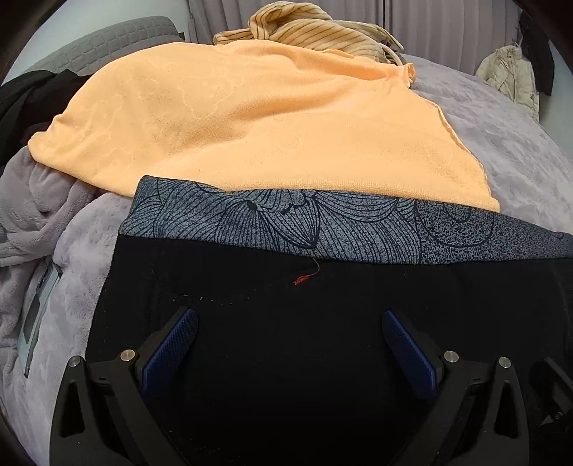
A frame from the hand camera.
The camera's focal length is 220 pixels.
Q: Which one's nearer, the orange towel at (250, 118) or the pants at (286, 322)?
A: the pants
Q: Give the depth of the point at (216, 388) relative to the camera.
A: 83 mm
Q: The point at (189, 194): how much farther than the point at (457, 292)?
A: 31 mm
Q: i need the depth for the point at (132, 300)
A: 105 mm
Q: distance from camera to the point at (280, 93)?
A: 228 mm
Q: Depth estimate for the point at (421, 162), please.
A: 161 mm
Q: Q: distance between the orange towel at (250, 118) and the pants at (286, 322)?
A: 217 mm
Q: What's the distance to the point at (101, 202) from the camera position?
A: 168 mm
